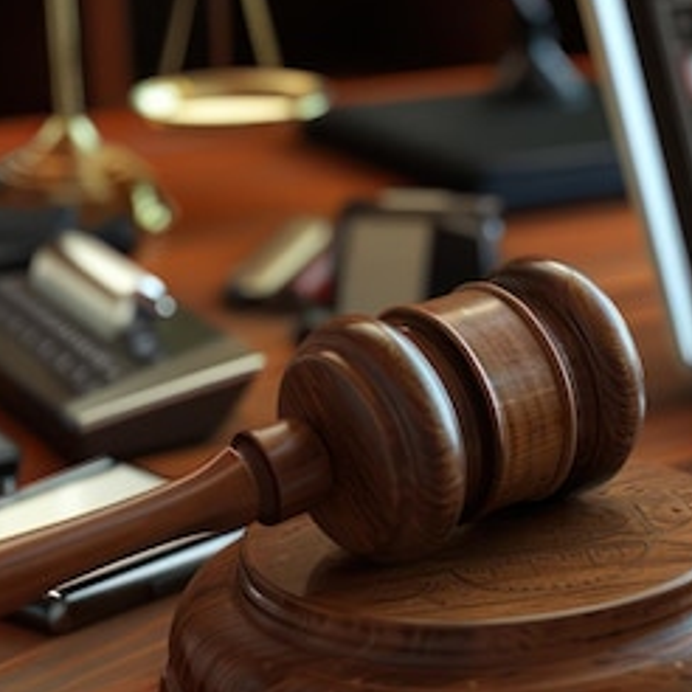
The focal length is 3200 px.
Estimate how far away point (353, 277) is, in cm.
137.8
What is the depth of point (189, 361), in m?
1.28
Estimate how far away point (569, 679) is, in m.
1.04
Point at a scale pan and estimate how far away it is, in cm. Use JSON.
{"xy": [232, 97], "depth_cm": 159.9}
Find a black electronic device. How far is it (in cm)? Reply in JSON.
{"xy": [88, 350], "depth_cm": 129.2}
